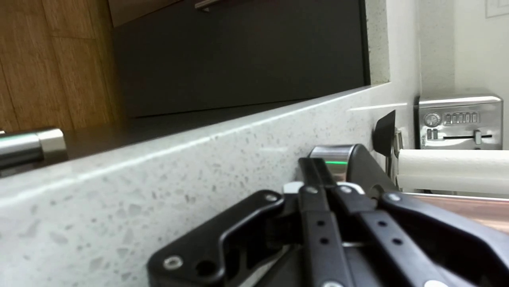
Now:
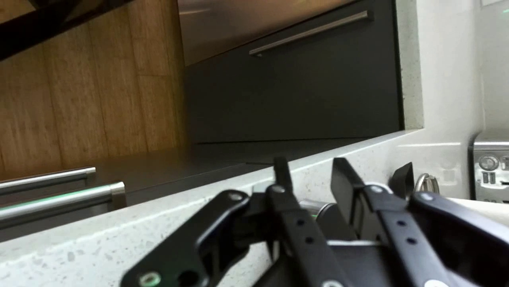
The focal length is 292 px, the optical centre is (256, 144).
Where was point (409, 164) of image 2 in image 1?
[392, 113]
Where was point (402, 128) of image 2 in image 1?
[367, 83]
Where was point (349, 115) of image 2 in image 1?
[312, 73]
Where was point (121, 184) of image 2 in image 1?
[58, 132]
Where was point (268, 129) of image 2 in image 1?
[221, 95]
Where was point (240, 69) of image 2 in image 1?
[184, 28]
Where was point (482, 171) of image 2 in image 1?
[427, 128]
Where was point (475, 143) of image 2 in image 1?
[420, 102]
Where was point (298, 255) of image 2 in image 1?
on the gripper
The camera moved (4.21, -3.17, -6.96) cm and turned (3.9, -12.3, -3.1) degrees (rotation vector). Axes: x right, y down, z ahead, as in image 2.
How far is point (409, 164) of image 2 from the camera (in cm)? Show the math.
In image 1: (392, 113)
Lens distortion: small
Without the rotation = (392, 113) rotated by (-3.9, 12.3, 3.1) degrees = (479, 140)
Shift in x = 479 - 409 = 70 px
Pixels from centre = 479 - 256 = 223 px
Depth = (focal length * move right - pixels from centre * move ahead) / shift = (292 * 4.21 - 223 * (-6.96)) / 70 = (1229.32 - (-1552.08)) / 70 = 2781.4 / 70 = 39.7 cm
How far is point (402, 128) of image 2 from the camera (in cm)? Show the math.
In image 1: (367, 83)
Lens distortion: small
Without the rotation = (367, 83) rotated by (-3.9, 12.3, 3.1) degrees = (448, 106)
Shift in x = 448 - 402 = 46 px
Pixels from centre = 448 - 256 = 192 px
Depth = (focal length * move right - pixels from centre * move ahead) / shift = (292 * 4.21 - 192 * (-6.96)) / 46 = (1229.32 - (-1336.32)) / 46 = 2565.64 / 46 = 55.8 cm
